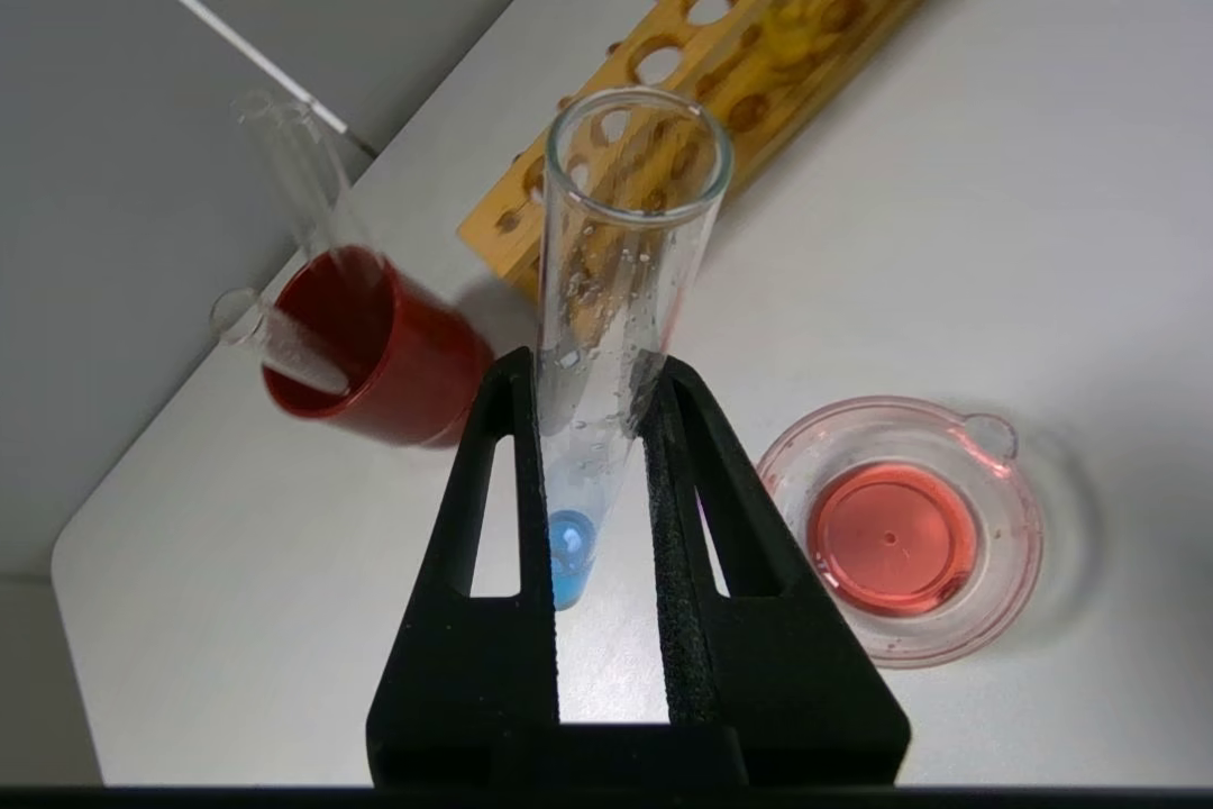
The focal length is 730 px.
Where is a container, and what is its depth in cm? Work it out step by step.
Position in the image: (1010, 562)
Edges: (860, 397), (1007, 631)
Span in the image = √((1007 - 860)² + (631 - 397)²) = 276 px
Physical span ≈ 9.2 cm
Distance from the camera = focal length · physical span / span in the image = 730 · 9.2 / 276 = 24.3 cm
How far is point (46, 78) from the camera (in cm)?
35.3
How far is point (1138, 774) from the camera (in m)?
0.220
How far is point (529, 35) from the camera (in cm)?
43.4
